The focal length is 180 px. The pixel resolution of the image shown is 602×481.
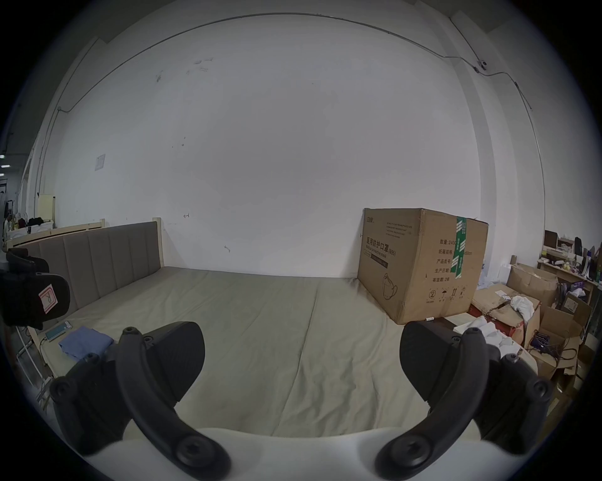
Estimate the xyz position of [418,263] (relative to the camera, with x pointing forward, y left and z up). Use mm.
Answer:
(598, -460, -88)

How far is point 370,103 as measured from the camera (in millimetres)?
1027

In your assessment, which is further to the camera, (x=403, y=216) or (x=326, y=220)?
(x=326, y=220)

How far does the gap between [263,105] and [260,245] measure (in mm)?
1012

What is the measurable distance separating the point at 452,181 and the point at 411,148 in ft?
1.674

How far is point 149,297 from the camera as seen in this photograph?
0.653 m

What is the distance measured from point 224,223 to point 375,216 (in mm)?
975

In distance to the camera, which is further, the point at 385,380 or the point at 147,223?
the point at 147,223

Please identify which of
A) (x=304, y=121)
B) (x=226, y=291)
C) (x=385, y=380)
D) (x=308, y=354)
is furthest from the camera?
(x=304, y=121)

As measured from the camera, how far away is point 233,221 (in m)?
1.140

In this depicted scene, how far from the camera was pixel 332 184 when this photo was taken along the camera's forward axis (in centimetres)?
113.2

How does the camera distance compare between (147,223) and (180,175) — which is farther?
(180,175)

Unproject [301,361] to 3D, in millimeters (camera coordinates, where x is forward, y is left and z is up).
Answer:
(452, -1, -358)

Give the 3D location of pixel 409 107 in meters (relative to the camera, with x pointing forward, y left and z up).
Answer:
(1.024, -0.906, 1.109)

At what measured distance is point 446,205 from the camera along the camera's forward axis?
3.811 feet

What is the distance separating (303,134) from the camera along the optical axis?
3.505 feet

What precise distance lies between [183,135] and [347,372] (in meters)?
1.681

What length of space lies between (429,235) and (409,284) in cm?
21.1

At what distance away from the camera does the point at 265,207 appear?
1137mm

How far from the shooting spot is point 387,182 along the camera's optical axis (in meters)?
1.134

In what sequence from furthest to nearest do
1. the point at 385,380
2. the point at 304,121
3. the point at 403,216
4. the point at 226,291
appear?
the point at 304,121, the point at 226,291, the point at 403,216, the point at 385,380

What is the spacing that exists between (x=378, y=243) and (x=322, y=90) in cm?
117.2

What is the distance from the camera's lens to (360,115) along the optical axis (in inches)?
41.24
